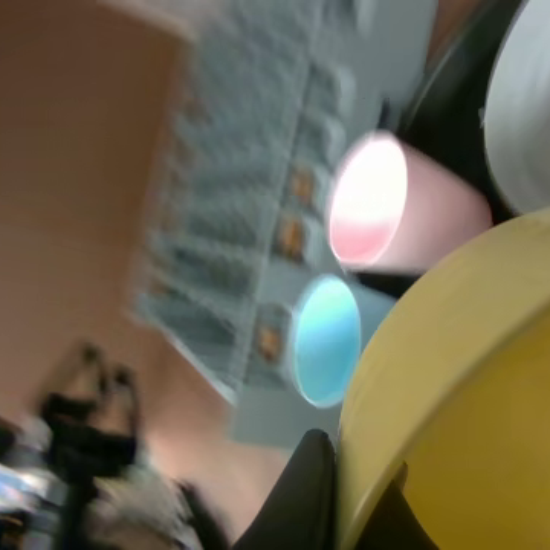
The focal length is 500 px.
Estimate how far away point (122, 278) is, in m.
0.97
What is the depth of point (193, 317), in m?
0.74
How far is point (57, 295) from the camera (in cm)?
91.6
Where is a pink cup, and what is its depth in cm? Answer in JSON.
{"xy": [407, 213], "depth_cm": 26.5}
